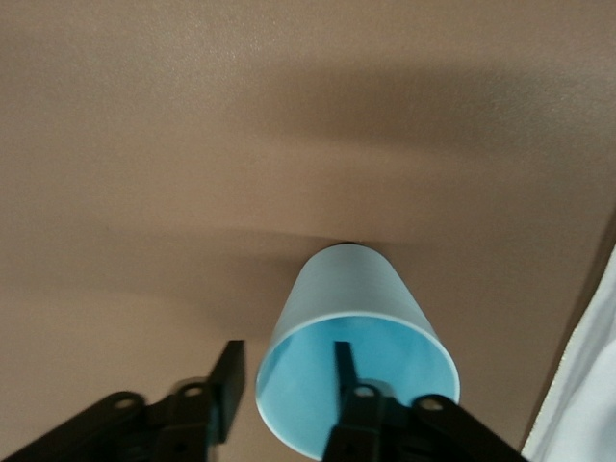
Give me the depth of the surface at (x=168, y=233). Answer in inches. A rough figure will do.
Around 8 inches
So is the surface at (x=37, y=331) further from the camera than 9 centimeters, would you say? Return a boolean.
True
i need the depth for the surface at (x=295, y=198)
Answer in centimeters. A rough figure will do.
Around 19 centimeters
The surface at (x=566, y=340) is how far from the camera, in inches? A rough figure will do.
Around 9 inches
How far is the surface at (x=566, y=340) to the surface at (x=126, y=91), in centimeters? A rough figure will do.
Around 28 centimeters
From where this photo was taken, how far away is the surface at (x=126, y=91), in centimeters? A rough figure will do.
Around 18 centimeters
